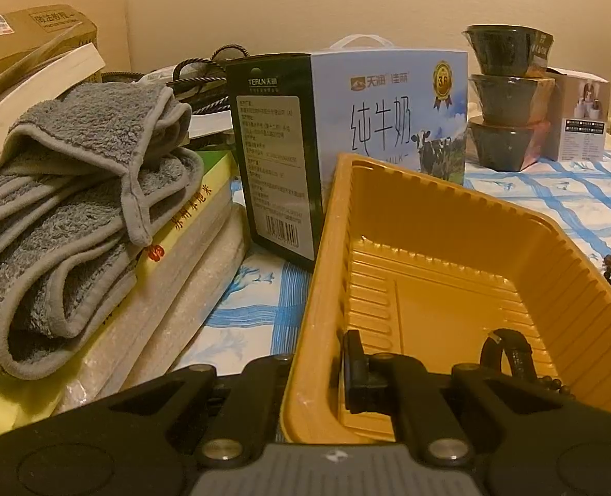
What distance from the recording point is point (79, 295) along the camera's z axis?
0.173 meters

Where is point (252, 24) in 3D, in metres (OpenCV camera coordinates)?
(-0.183, -0.723, 1.090)

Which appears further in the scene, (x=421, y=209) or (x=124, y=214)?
(x=421, y=209)

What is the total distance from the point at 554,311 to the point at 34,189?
1.205ft

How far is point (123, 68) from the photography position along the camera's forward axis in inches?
43.99

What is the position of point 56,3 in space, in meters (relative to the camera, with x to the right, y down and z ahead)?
(-0.677, -0.638, 0.702)

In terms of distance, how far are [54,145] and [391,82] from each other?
0.942ft

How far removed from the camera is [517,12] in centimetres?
98.2

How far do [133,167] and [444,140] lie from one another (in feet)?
1.162

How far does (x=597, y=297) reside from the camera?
21.2cm

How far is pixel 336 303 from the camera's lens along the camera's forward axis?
14.5 cm

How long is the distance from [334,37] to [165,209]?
108.1 centimetres

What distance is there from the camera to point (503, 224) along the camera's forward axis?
1.025ft

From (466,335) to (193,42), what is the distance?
1259 mm

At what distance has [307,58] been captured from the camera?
265mm

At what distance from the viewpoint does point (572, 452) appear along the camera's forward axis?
0.048m

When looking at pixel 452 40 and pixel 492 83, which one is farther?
pixel 452 40

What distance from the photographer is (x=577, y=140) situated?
61.2 cm

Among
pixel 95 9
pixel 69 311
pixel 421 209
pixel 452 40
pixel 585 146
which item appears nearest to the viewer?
pixel 69 311

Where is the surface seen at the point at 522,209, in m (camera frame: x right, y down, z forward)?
(0.197, -0.035, 0.309)

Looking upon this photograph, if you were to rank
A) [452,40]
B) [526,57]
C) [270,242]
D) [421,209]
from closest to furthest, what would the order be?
[421,209], [270,242], [526,57], [452,40]

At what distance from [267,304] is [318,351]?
225mm

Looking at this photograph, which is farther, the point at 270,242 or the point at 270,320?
the point at 270,242
